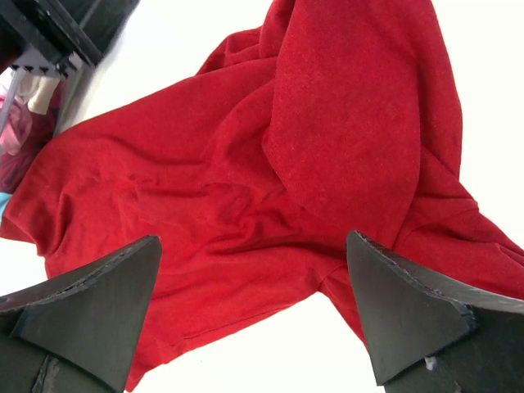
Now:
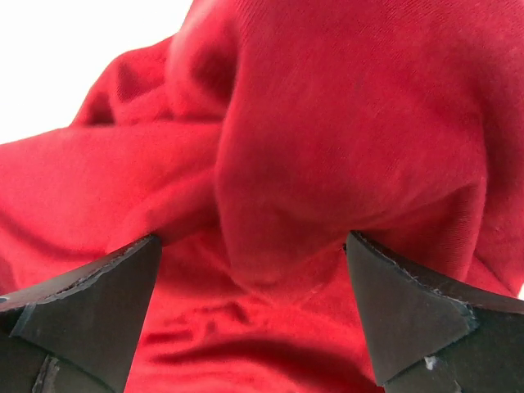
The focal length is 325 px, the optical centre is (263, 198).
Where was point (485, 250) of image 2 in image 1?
[443, 139]
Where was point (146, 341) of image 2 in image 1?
[208, 241]
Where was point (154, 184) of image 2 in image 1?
[241, 97]
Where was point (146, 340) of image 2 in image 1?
[208, 240]
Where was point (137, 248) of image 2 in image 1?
on the gripper
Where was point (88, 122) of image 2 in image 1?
[206, 70]
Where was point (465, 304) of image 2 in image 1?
on the gripper
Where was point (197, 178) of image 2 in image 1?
[267, 88]
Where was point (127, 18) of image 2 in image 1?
[232, 24]
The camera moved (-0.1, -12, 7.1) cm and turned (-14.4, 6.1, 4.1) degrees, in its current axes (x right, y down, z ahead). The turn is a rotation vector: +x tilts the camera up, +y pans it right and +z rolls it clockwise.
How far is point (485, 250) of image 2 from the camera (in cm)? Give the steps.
Same point in image 1: (443, 139)
Lens distortion: small
Corrected for the turn = (443, 139) rotated by (14.4, -6.1, -4.1) degrees = (405, 42)
Parallax in y = 42 - 250 = -208 px
Pixels from centre = 42 - 198 = -156 px
Depth = (focal length × move down - pixels from centre × move ahead) / parallax = (325 × (-12) - (-156) × 7.1) / (-208) = (-3900 - (-1107.6)) / (-208) = -2792.4 / (-208) = 13.4 cm
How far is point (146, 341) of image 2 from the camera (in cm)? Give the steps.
Same point in image 1: (208, 241)
Lens distortion: small
Corrected for the turn = (208, 241) rotated by (14.4, -6.1, -4.1) degrees = (172, 164)
Parallax in y = 164 - 341 = -177 px
Pixels from centre = 164 - 198 = -34 px
Depth = (focal length × move down - pixels from centre × move ahead) / parallax = (325 × (-12) - (-34) × 7.1) / (-177) = (-3900 - (-241.4)) / (-177) = -3658.6 / (-177) = 20.7 cm
